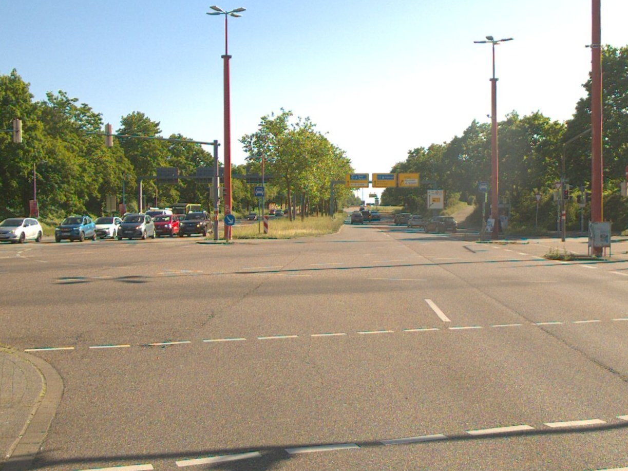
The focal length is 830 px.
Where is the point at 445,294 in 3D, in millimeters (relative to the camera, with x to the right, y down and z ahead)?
(2582, 1101, 16139)

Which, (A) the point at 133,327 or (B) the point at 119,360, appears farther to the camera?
(A) the point at 133,327

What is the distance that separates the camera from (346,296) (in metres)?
15.6

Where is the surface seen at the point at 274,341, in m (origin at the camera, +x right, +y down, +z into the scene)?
(-0.49, 1.27, 10.57)

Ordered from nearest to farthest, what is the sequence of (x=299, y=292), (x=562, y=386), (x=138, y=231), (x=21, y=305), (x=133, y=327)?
(x=562, y=386)
(x=133, y=327)
(x=21, y=305)
(x=299, y=292)
(x=138, y=231)

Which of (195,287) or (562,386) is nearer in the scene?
(562,386)

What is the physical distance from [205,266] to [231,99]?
994 inches

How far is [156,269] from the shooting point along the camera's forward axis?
22.9 metres

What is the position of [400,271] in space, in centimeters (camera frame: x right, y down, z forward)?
(236, 92, 2244)

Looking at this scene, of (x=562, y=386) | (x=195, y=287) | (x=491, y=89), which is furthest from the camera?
(x=491, y=89)

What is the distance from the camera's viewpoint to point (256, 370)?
8.58m

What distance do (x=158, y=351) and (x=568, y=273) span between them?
47.5ft

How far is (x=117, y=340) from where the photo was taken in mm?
10545

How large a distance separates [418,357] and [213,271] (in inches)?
526

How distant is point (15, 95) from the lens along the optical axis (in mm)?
65833

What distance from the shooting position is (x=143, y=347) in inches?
393

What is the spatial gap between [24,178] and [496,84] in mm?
42667

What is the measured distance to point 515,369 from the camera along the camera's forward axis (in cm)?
846

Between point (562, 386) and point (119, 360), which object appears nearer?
point (562, 386)

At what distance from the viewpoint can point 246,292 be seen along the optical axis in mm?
16542

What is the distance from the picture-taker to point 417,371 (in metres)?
8.47

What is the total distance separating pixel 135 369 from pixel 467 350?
3.78 meters

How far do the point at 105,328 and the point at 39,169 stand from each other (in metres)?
67.6
